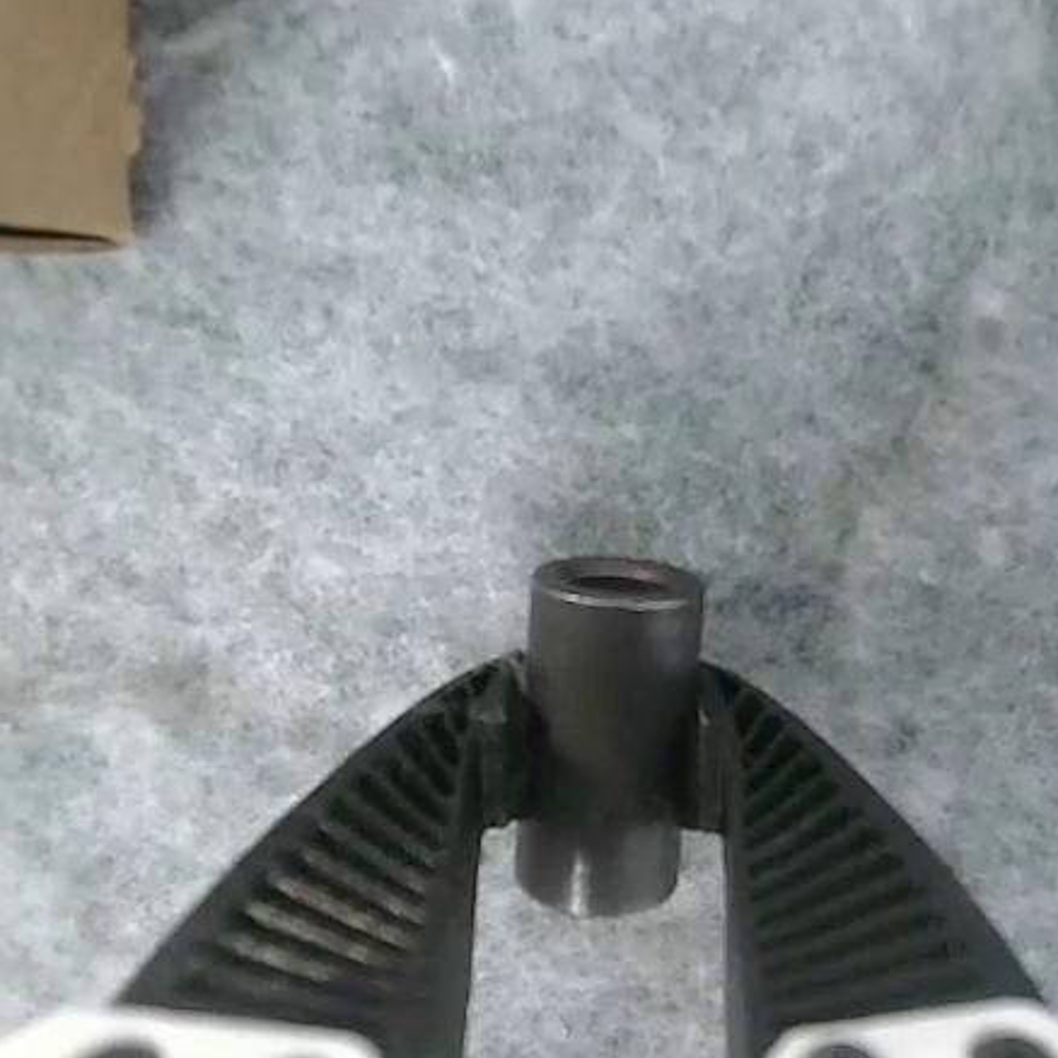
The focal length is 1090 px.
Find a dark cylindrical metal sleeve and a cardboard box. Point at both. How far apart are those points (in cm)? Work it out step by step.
Dark cylindrical metal sleeve: pixel (612, 619), depth ≈ 11.1 cm
Cardboard box: pixel (10, 112), depth ≈ 10.4 cm
Gap across the image ≈ 7.5 cm
Depth gap = 11.1 - 10.4 = 0.7 cm
Distance = sqrt(gap across the image^2 + depth gap^2) = sqrt(7.5^2 + 0.7^2) = 7.5 cm
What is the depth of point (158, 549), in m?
0.132
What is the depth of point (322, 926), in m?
0.087
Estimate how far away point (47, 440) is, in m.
0.130
